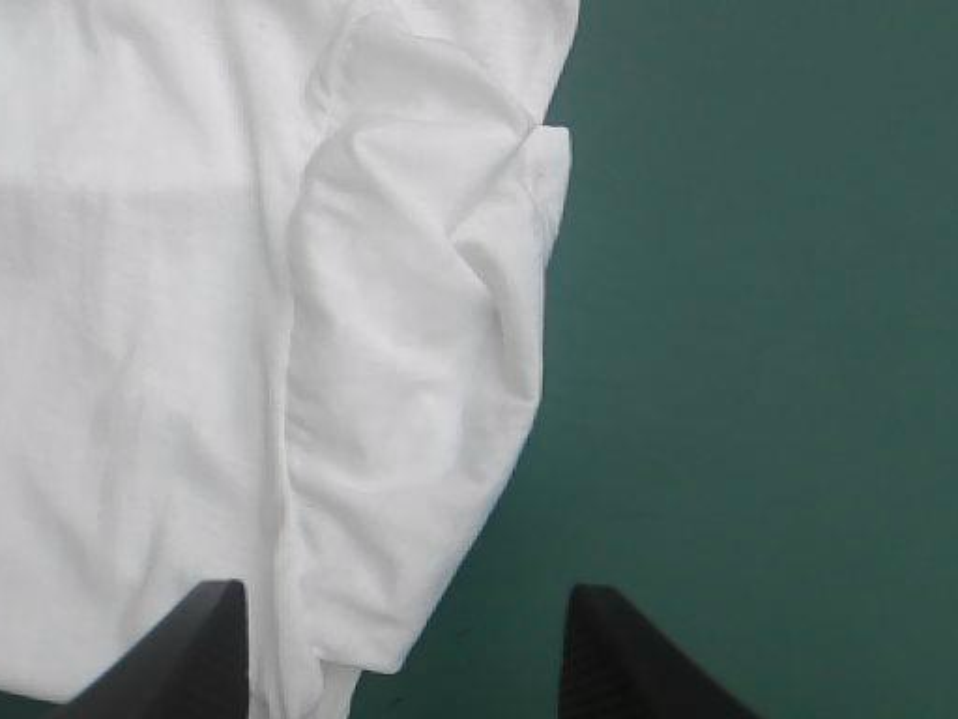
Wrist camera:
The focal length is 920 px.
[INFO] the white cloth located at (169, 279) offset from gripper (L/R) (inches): left by 3.0
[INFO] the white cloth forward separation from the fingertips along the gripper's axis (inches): 7.8
